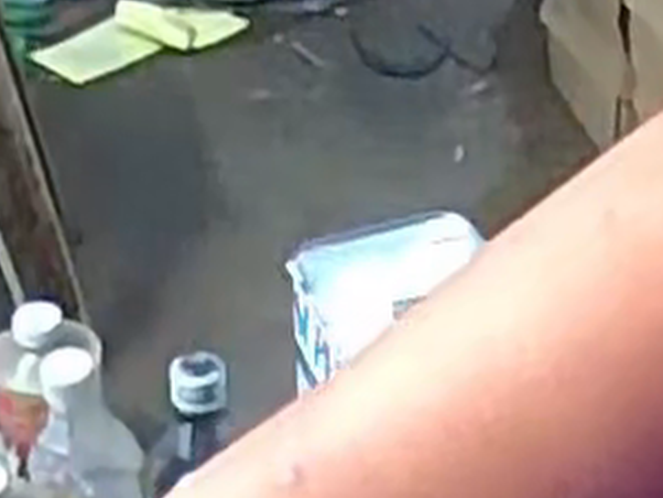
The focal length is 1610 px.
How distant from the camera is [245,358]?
4.091 ft

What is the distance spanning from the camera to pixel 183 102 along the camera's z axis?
140.0cm

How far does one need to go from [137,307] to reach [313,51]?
40.1 centimetres

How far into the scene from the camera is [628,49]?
1.286 m

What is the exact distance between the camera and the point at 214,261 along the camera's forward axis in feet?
4.212

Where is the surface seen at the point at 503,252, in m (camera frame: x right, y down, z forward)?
(0.034, 0.001, 0.325)

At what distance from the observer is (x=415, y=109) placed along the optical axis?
1.467m

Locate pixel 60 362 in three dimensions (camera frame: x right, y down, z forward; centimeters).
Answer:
(-15.4, 6.5, 91.0)

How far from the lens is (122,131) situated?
1.343m

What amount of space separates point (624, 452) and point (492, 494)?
26 millimetres

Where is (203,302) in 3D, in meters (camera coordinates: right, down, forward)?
(-0.100, 0.042, 1.258)

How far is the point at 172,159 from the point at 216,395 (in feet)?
1.566

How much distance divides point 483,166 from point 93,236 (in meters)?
0.356

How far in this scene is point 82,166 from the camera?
4.221ft

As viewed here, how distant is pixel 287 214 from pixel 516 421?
1035 mm

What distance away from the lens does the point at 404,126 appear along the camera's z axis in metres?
1.441

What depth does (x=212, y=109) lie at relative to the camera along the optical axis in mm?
1403
